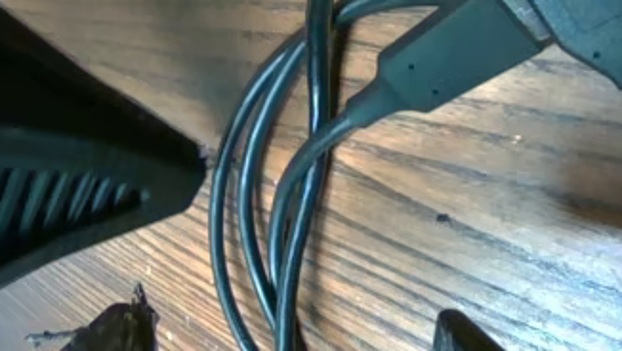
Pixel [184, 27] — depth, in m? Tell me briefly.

From the viewpoint of this photo, pixel [184, 27] is 0.16 metres away.

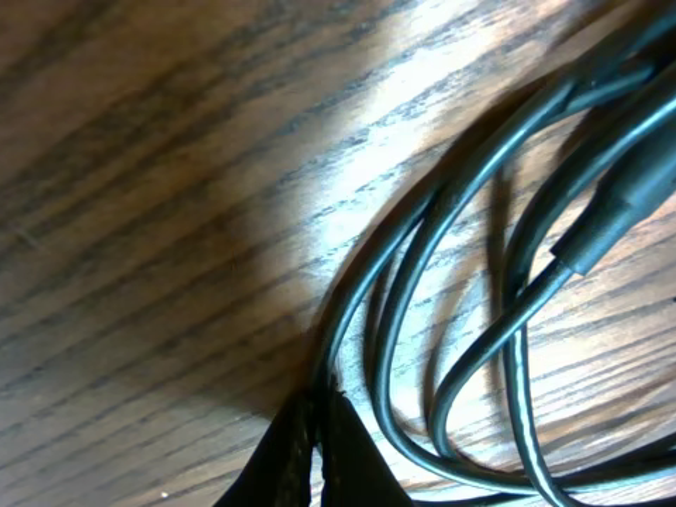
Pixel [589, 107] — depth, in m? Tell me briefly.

From the viewpoint of this photo, pixel [589, 107] is 0.07 metres away.

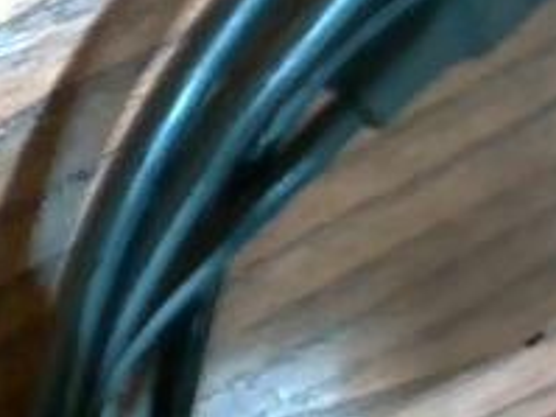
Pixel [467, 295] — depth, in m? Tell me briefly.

From the viewpoint of this photo, pixel [467, 295] is 0.12 metres away.

